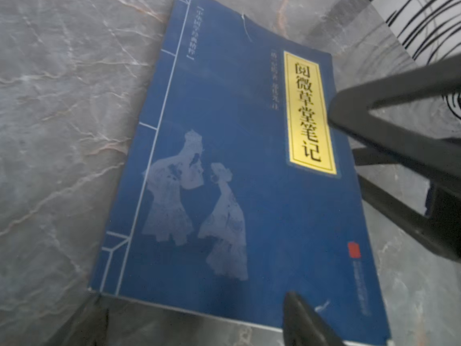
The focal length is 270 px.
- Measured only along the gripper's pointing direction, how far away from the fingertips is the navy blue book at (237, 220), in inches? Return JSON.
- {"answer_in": 1.4}
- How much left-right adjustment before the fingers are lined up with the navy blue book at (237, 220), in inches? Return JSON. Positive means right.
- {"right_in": 0.8}
